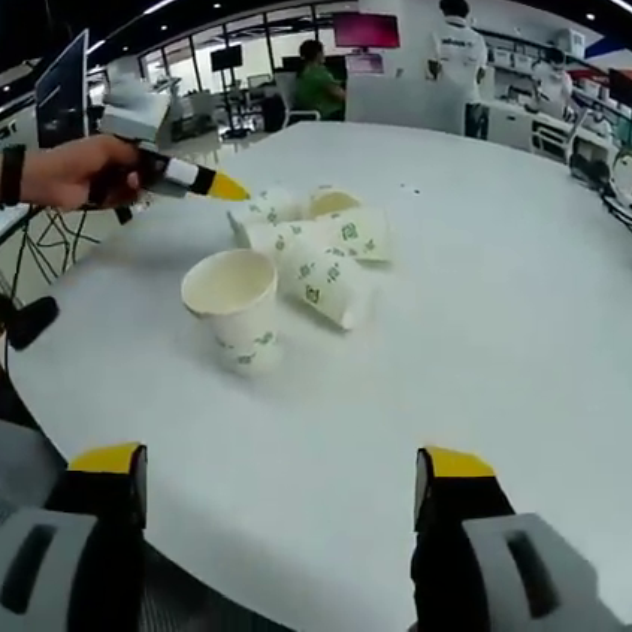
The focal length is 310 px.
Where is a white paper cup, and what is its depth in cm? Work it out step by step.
Location: (272, 206)
Edges: (227, 216), (298, 201)
Size in pixels = √((298 - 227)² + (216 - 201)²) = 73 px
True size ≈ 9.4 cm
Distance from the camera = focal length · true size / size in pixels = 310 · 9.4 / 73 = 39.9 cm
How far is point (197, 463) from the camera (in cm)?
21.2
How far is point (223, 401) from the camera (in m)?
0.25
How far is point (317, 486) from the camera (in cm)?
19.0
